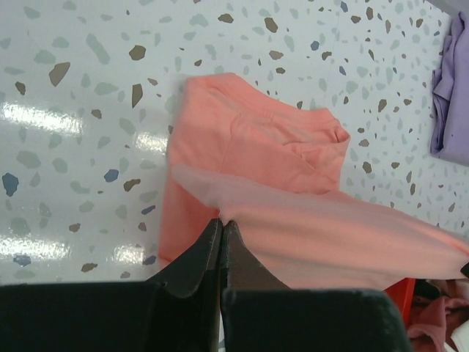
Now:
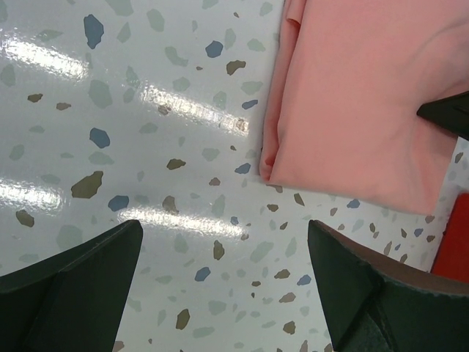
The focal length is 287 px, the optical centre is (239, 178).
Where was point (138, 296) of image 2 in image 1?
out of view
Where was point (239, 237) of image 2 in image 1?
hidden
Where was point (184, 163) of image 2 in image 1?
[96, 265]
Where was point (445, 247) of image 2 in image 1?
hidden
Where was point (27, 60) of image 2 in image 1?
out of view
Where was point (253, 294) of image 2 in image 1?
out of view
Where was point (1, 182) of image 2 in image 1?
out of view
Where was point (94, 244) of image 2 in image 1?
on the gripper
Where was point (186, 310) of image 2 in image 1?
out of view
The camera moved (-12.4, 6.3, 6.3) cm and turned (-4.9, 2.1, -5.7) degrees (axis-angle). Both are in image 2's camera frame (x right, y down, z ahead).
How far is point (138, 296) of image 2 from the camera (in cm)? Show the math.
In image 1: out of view, so can't triangulate
Estimated depth ≈ 24.0 cm
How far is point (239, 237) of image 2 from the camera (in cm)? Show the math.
In image 1: hidden, so can't triangulate
Estimated depth ≈ 27.2 cm
